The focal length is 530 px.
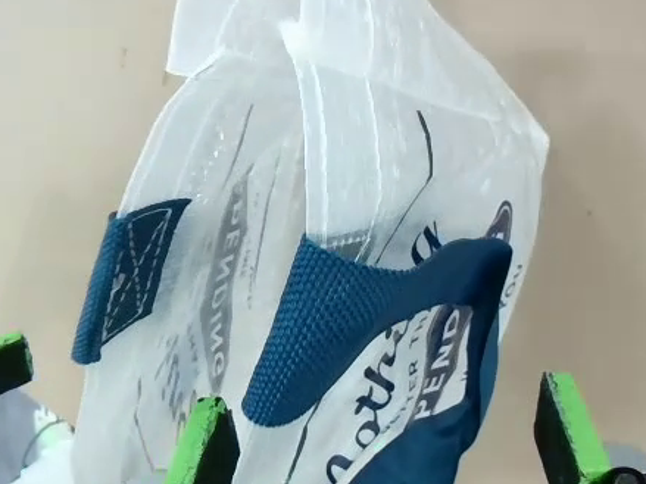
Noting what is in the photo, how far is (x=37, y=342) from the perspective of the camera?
534 millimetres

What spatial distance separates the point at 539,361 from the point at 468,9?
0.253 m

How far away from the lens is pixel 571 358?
1.124ft

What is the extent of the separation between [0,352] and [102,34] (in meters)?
0.334

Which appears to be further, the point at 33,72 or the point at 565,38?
the point at 33,72

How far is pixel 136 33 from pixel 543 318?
0.423 m

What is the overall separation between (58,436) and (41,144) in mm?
483

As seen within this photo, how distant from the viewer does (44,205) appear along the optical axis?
1.671 feet

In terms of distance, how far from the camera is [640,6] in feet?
0.967

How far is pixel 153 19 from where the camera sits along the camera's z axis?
17.44 inches

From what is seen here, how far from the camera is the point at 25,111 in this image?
1.669ft

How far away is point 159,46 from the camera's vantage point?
443mm

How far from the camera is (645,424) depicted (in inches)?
12.79

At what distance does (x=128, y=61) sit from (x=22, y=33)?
0.563ft

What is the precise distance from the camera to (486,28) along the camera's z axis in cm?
33.8

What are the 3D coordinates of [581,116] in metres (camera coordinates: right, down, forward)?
(0.172, -0.086, 0.323)

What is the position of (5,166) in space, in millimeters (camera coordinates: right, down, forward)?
(-358, -89, 526)

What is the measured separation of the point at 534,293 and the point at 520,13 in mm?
194

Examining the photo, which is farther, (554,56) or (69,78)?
(69,78)

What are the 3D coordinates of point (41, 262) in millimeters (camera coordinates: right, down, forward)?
(-301, 19, 518)
